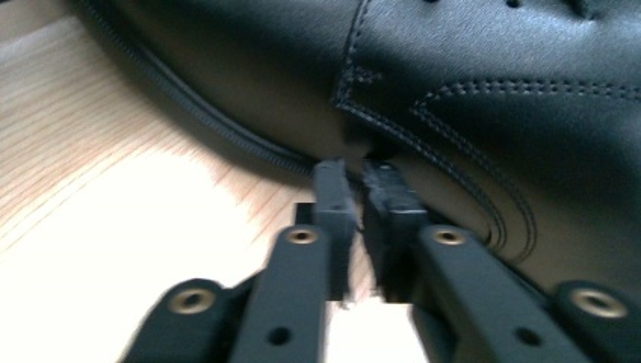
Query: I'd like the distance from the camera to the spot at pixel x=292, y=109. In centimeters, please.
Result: 9.9 centimetres
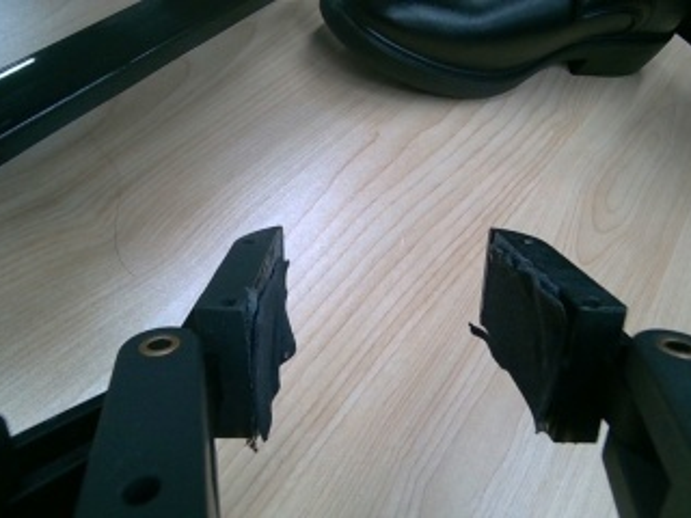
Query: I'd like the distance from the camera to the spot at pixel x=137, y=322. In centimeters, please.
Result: 17.5 centimetres
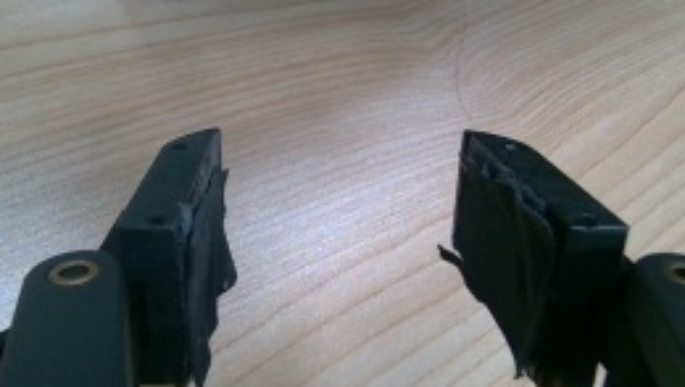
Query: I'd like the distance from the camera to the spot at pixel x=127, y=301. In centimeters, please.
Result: 6.6 centimetres
